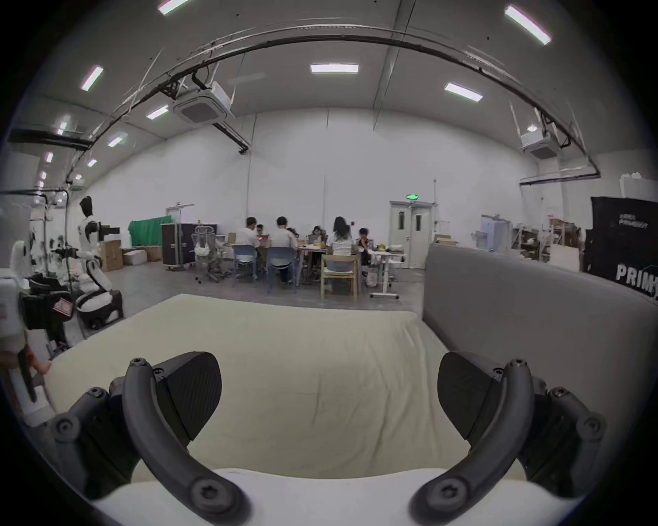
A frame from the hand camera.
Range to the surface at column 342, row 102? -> 5087 mm
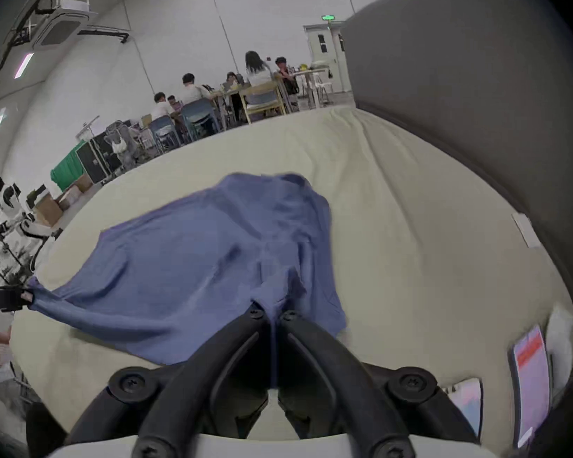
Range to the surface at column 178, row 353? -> 164 mm
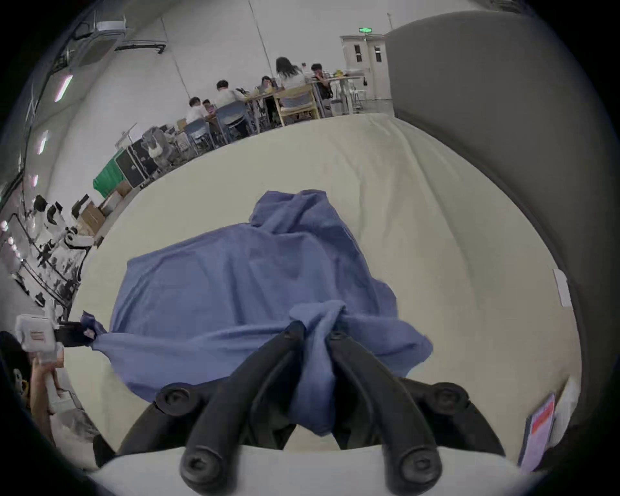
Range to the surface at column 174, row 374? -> 179 mm
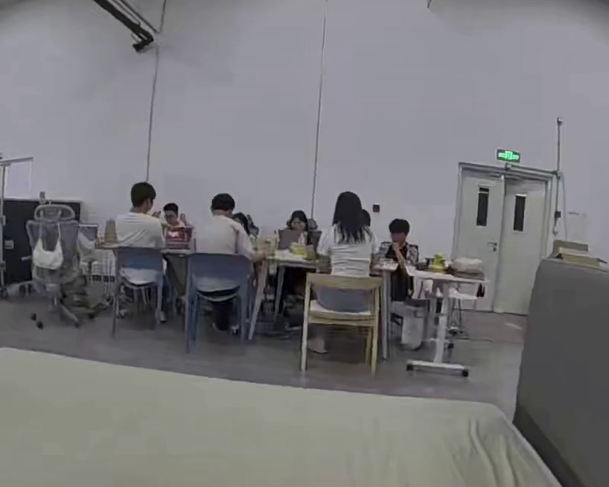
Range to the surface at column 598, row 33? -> 5573 mm
